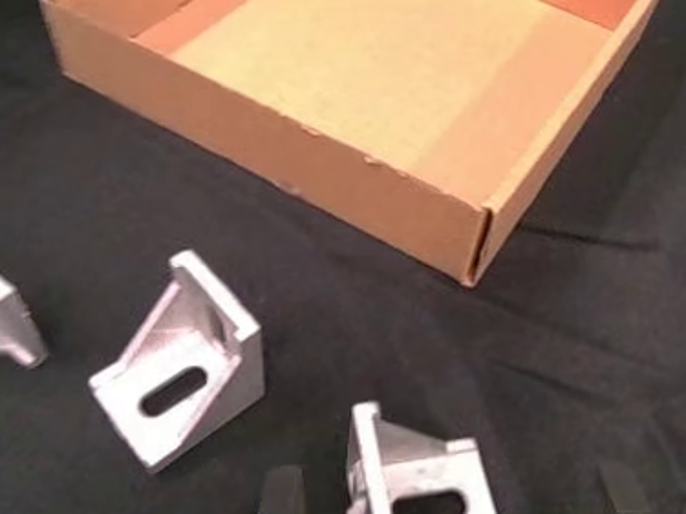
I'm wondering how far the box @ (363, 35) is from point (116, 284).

~174 mm

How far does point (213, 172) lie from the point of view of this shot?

~286 mm

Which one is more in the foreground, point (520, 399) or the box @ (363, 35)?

point (520, 399)

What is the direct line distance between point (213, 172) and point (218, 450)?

~114 mm

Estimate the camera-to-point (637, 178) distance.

~302 mm

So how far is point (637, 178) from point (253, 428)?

~194 mm

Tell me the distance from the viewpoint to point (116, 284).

~251 mm

